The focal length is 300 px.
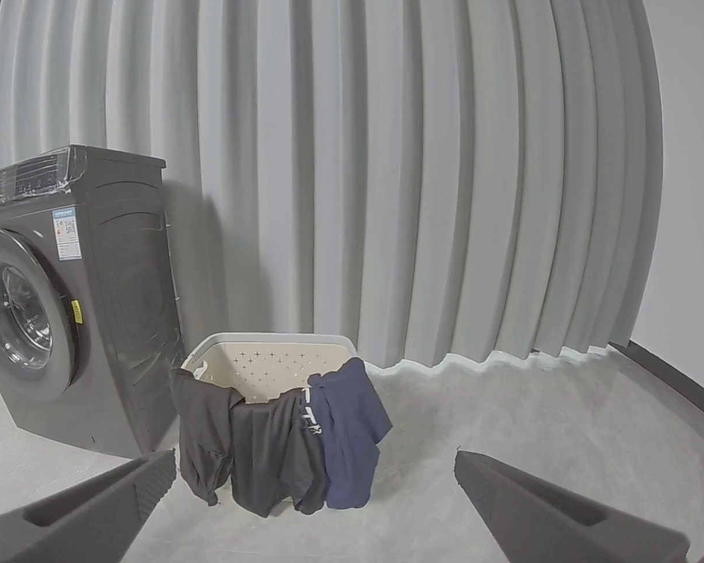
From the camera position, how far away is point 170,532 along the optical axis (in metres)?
0.469

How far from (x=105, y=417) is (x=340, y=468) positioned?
0.626 m

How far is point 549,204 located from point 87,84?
1.884 m

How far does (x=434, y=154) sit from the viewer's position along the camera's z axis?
1.060m

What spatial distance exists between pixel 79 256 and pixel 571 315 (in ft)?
5.924

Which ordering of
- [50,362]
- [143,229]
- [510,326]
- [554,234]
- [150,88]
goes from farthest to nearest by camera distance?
[510,326]
[554,234]
[150,88]
[143,229]
[50,362]

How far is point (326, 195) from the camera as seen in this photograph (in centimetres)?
104.6

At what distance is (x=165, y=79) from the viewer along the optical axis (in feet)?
2.678

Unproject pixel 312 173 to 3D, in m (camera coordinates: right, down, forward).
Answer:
(-0.132, -0.387, 1.043)

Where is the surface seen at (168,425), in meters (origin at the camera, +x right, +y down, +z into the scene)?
(-0.576, 0.457, 0.783)

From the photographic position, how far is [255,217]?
3.509 ft

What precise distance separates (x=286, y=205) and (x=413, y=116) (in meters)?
0.542

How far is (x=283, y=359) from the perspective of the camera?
2.502 feet

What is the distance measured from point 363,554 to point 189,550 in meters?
0.380

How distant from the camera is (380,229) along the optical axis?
1101 millimetres

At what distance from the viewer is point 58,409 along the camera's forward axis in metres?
0.561

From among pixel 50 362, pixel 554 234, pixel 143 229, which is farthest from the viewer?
pixel 554 234

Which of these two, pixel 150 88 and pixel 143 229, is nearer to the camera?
pixel 143 229

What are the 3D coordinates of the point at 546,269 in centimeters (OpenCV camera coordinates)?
(82.3, -5.9, 118.4)

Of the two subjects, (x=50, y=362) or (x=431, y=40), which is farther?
(x=431, y=40)

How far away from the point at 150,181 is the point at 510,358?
5.227 ft

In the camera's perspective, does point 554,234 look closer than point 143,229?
No

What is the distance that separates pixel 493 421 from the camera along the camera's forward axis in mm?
937
